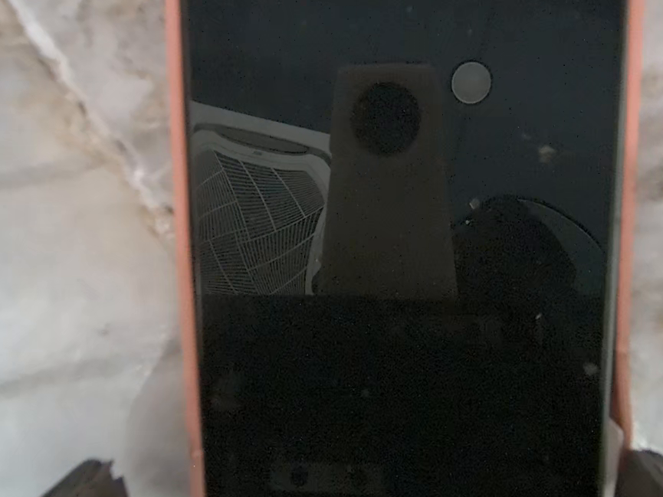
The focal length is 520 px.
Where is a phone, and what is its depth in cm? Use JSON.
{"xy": [403, 10], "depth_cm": 8.3}
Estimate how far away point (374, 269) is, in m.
0.088
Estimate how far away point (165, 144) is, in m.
0.092
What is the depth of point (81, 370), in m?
0.098
